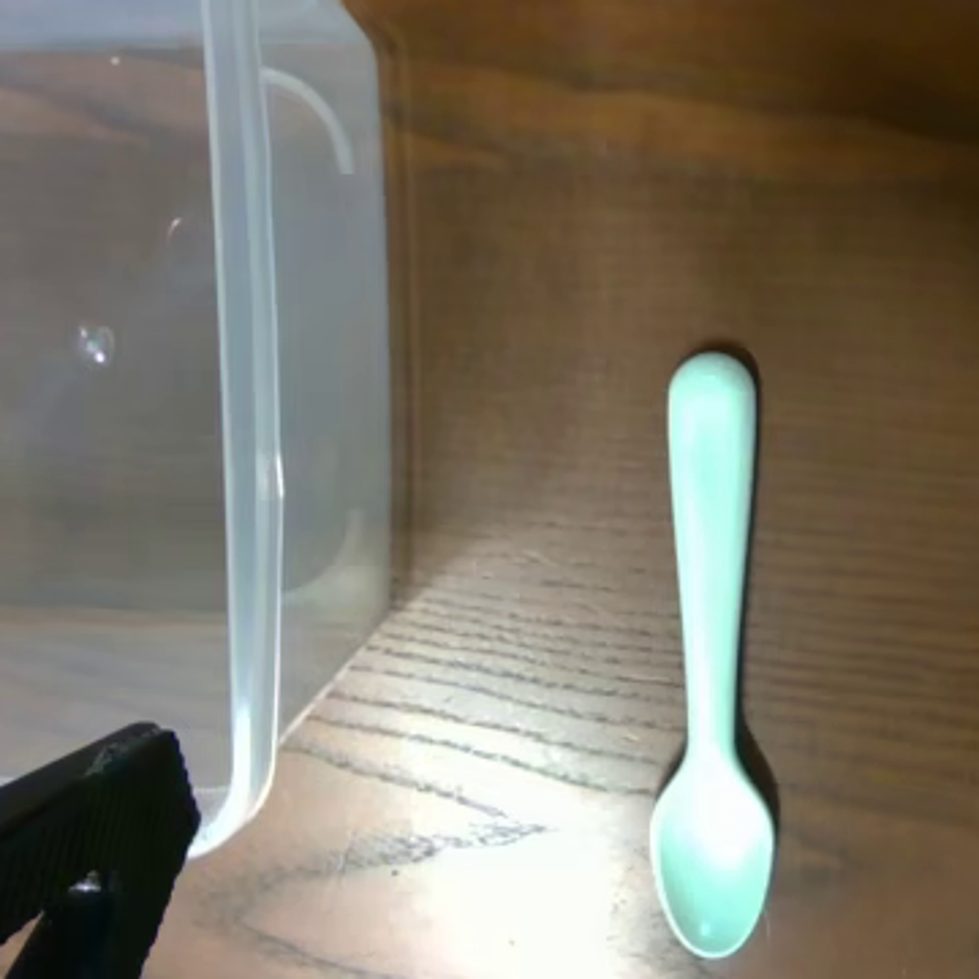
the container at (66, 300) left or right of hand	Left.
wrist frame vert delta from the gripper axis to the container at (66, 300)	Up: 0.016 meters.
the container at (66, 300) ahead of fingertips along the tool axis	0.174 meters.
